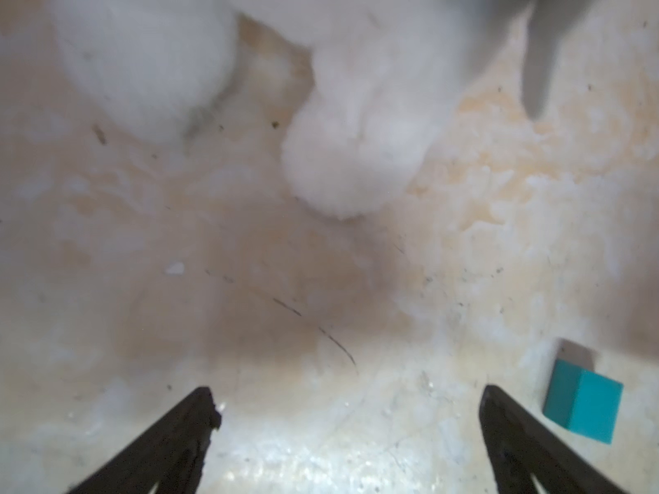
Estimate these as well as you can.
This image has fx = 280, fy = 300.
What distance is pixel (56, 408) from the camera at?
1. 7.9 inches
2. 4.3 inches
2

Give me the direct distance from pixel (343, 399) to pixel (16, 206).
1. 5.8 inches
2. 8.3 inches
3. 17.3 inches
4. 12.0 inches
1

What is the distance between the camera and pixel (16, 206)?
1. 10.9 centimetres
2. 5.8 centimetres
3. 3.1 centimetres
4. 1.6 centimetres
1

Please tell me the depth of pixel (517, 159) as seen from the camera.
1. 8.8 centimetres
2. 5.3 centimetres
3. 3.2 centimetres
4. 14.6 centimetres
4

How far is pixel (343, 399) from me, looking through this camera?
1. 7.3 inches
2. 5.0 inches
2

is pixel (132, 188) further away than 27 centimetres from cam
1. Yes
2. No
2

